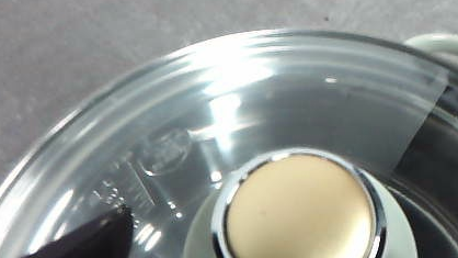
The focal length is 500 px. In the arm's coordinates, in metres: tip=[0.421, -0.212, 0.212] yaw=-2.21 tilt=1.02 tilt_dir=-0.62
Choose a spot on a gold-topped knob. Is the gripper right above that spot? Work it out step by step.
Gold-topped knob: at (298, 233)
Where the gripper would land: (300, 218)
Offset right in the image ≈ -0.001 m
Offset up in the image ≈ -0.004 m
Image right, in the arm's axes = (cos(yaw), sin(yaw)) = (cos(-2.21), sin(-2.21)) = (-0.597, -0.803)
Image up, in the arm's axes = (-sin(yaw), cos(yaw)) = (0.803, -0.597)
Move = offset right * image right + offset up * image up = -0.001 * (-0.597, -0.803) + (-0.004) * (0.803, -0.597) = (-0.003, 0.003) m
Target = tip + move = (0.421, -0.212) + (-0.003, 0.003) = (0.418, -0.209) m
Distance to move = sqrt((-0.003)^2 + 0.003^2) = 0.004 m
Lined up (within 0.02 m)? 0.004 < 0.02, so yes
